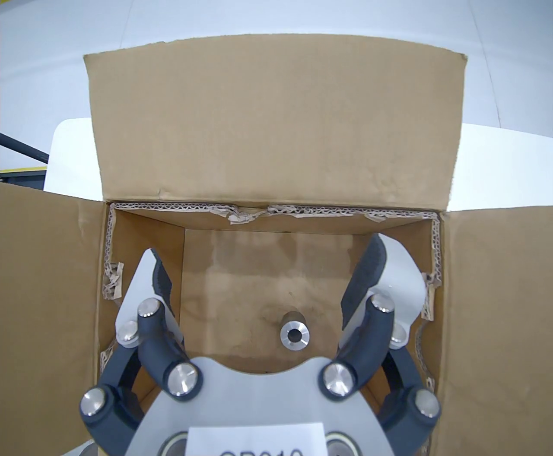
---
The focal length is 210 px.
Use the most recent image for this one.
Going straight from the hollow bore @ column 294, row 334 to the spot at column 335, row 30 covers 150.5 centimeters.
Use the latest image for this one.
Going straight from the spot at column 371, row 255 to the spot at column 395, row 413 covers 5.8 centimeters.
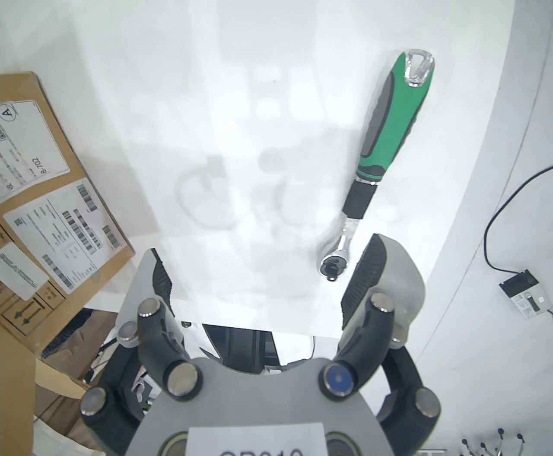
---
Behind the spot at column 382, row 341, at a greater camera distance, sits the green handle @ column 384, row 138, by 7.3 centimeters.
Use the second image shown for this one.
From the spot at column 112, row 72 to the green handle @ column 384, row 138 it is 23.2 centimeters.
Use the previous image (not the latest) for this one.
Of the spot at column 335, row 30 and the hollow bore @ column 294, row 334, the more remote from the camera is the spot at column 335, row 30.
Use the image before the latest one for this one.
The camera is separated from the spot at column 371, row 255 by 9.6 centimeters.
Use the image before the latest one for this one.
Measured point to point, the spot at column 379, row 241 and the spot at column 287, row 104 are 12.5 centimeters apart.
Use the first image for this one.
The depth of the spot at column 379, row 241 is 9.7 centimeters.
